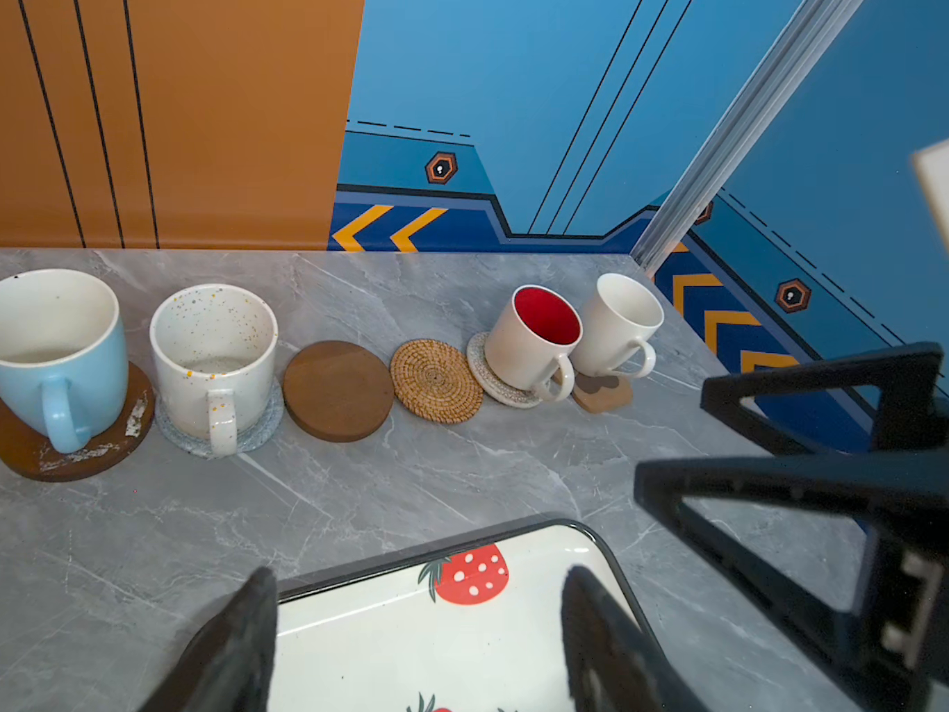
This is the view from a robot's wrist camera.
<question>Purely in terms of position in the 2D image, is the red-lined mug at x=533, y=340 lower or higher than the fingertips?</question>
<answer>The red-lined mug at x=533, y=340 is higher in the 2D image.</answer>
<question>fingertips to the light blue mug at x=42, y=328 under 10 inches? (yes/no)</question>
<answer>no</answer>
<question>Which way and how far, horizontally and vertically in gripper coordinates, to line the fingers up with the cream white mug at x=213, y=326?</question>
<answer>Aligning the claw with the cream white mug at x=213, y=326 in the gripper frame takes 6.9 inches to the left and 3.7 inches down.</answer>
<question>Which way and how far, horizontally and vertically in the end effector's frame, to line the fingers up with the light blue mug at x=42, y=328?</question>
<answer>Aligning the claw with the light blue mug at x=42, y=328 in the tool frame takes 10.6 inches to the left and 2.5 inches down.</answer>
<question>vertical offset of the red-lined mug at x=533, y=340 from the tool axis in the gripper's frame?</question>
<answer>For the arm to point straight at the red-lined mug at x=533, y=340, its up/down shift in the tool frame is 5.4 inches down.</answer>
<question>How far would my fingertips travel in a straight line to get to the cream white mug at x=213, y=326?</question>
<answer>The fingertips are 14.3 inches from the cream white mug at x=213, y=326.</answer>
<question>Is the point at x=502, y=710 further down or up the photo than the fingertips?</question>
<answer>The point at x=502, y=710 is further down in the photo.</answer>
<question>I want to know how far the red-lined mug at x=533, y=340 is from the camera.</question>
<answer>Approximately 18.8 inches.</answer>
